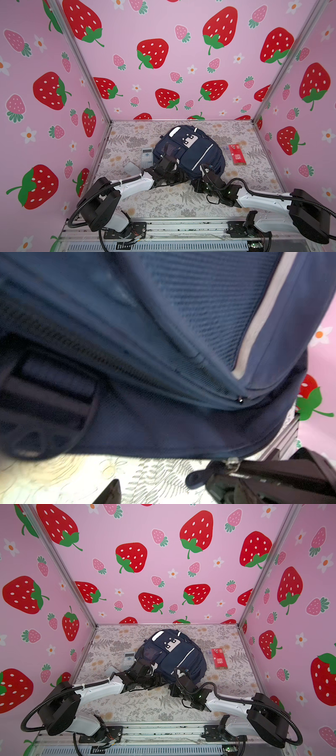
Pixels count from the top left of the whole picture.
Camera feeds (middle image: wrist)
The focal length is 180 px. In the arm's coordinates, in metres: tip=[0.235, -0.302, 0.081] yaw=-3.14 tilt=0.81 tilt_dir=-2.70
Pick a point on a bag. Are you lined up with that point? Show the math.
Bag: pixel (179, 304)
Spot straight below the gripper: (116, 443)
Offset right in the image ≈ -0.005 m, after correcting for the viewing angle (in raw pixels, the point is right of the landing spot)
Offset up in the image ≈ 0.086 m
Image right, in the arm's axes = (cos(yaw), sin(yaw)) = (cos(-3.14), sin(-3.14)) = (-1.000, -0.002)
Image up, in the arm's axes = (-sin(yaw), cos(yaw)) = (0.002, -1.000)
Move = offset right * image right + offset up * image up = -0.005 * (-1.000, -0.002) + 0.086 * (0.002, -1.000) = (0.005, -0.086) m
New position = tip + move = (0.235, -0.302) + (0.005, -0.086) = (0.240, -0.388) m
Length of the move = sqrt(0.005^2 + (-0.086)^2) = 0.086 m
Lined up (within 0.02 m)? 0.086 >= 0.02, so no
